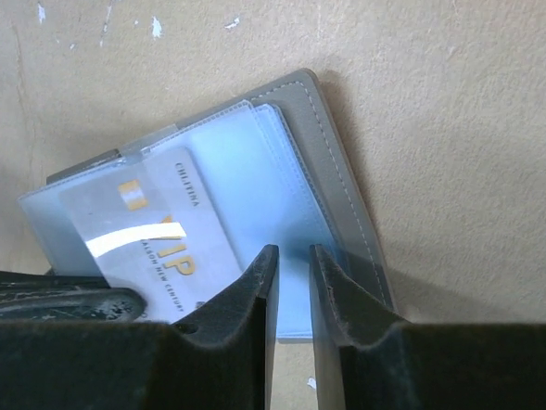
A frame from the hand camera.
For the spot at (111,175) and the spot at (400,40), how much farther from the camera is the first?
The depth of the spot at (111,175) exceeds that of the spot at (400,40) by 4.3 centimeters.
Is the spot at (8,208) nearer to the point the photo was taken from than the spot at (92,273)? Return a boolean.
False
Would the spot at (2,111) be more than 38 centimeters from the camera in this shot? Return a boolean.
False
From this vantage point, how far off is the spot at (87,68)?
The spot at (87,68) appears at a camera distance of 18.9 centimeters.
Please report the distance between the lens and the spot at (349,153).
The spot at (349,153) lies at roughly 13.7 centimeters from the camera.
